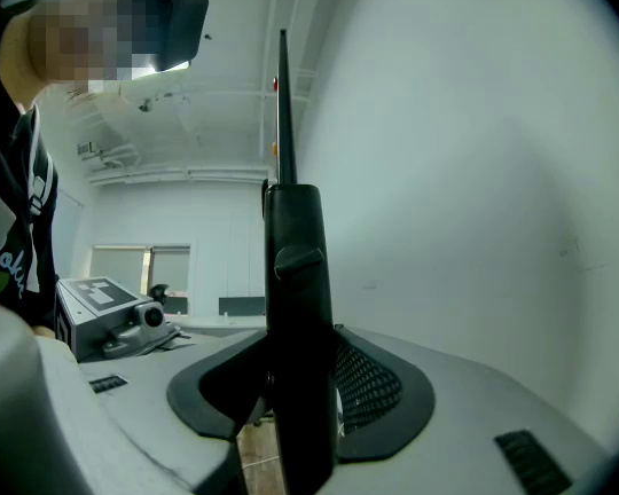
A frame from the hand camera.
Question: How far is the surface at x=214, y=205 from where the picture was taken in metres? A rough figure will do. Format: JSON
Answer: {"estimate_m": 2.3}

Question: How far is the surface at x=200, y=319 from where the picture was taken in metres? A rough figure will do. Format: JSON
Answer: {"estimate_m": 1.7}

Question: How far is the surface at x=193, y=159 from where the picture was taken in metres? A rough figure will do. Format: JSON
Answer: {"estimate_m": 2.3}

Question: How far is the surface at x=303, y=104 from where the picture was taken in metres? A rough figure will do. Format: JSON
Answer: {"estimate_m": 1.8}

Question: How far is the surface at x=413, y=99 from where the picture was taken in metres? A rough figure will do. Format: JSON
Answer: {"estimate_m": 0.4}

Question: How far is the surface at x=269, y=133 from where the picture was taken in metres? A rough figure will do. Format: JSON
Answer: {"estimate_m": 2.1}

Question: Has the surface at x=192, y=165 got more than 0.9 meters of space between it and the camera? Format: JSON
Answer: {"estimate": true}

